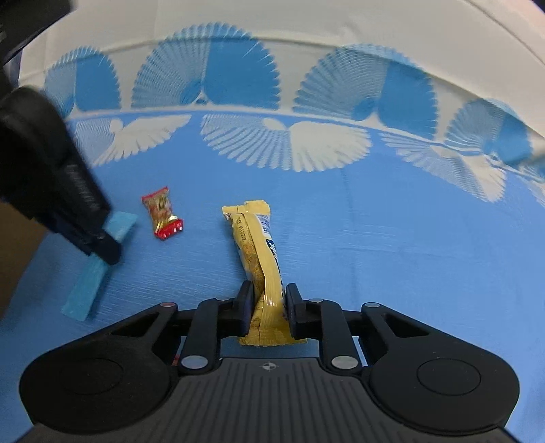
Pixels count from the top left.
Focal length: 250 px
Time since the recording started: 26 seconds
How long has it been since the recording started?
It has been 26 seconds since the recording started.
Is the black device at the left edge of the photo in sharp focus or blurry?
The black device at the left edge is blurry.
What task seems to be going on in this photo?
A robot gripper seems to be picking up small wrapped items from a blue patterned surface.
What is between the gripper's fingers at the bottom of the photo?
a yellow wrapped bar
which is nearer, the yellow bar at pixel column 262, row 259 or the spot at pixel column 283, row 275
Closer: the yellow bar at pixel column 262, row 259
